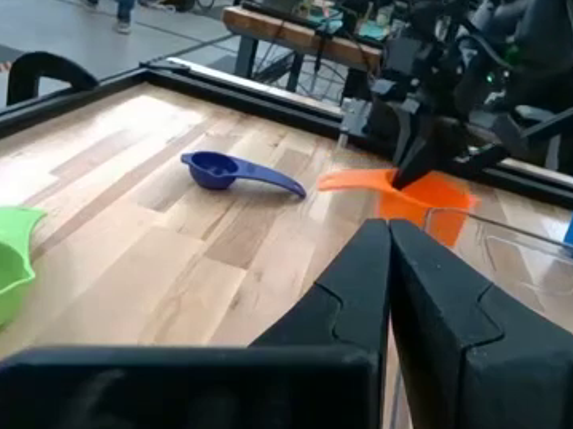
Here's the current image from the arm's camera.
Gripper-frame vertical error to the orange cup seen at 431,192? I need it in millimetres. Down: 159 mm
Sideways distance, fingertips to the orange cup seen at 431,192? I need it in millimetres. Right: 76 mm
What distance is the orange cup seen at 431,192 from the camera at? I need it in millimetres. 523 mm
